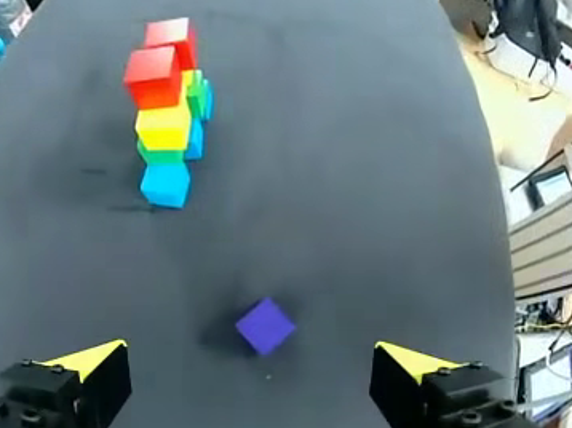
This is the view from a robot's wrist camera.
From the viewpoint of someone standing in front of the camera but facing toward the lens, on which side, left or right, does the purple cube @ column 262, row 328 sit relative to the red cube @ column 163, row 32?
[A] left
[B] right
A

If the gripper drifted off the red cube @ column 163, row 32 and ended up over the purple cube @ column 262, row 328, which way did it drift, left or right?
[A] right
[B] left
A

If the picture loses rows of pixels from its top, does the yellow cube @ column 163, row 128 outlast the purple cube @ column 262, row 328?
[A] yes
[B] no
B

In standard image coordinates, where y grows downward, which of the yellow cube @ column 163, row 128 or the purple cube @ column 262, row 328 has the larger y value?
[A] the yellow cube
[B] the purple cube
B

